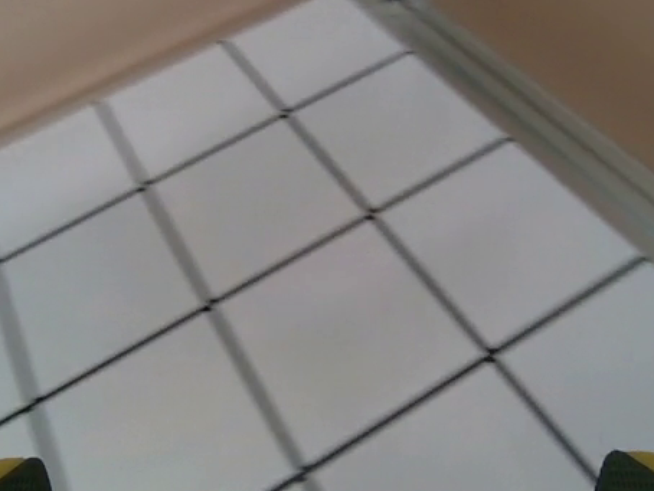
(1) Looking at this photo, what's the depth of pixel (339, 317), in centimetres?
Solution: 28.2
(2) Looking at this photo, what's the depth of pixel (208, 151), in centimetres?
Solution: 36.1
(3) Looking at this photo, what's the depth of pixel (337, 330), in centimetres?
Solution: 27.8
